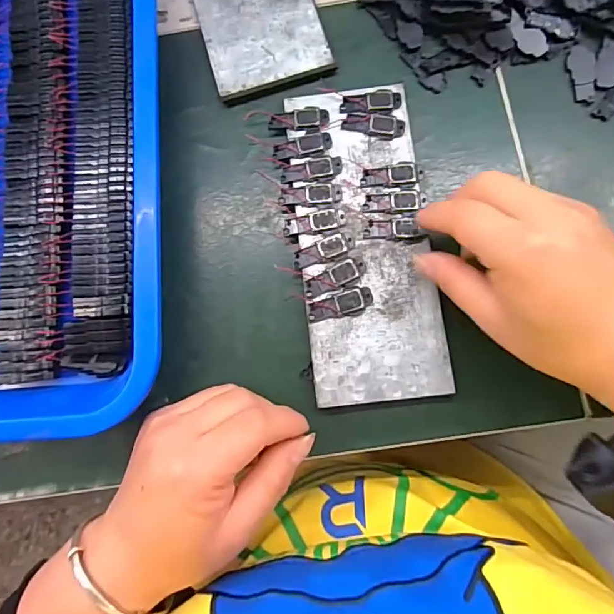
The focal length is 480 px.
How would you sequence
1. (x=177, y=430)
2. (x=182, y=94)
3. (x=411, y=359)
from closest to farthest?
(x=177, y=430) → (x=411, y=359) → (x=182, y=94)

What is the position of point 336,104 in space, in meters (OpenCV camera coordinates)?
(0.019, -0.134, 0.299)

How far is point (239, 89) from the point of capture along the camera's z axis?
304 millimetres

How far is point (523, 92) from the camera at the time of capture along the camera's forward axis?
0.989 feet

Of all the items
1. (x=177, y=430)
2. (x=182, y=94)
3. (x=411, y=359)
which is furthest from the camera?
(x=182, y=94)

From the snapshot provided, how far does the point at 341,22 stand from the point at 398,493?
31.7 centimetres

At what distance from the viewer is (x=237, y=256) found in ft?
1.00

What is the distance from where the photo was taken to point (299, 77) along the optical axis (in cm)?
30.6

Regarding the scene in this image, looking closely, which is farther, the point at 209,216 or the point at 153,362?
the point at 209,216

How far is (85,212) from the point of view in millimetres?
290

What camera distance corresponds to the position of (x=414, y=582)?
0.24 meters

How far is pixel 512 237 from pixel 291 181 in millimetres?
142

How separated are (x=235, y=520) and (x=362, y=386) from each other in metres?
0.10

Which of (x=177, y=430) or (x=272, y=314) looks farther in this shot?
(x=272, y=314)

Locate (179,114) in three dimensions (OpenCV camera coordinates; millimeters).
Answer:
(-89, -135, 316)

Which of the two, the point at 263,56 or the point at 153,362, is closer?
the point at 153,362

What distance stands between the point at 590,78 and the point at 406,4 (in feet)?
0.42

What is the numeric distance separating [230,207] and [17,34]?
0.20m

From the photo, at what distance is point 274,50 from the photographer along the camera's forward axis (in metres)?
0.30

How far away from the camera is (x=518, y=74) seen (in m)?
0.30

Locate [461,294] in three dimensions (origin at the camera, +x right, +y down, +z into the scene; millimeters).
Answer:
(79, -8, 248)

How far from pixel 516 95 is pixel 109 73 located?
0.27 m

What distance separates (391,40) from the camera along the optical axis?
1.011ft
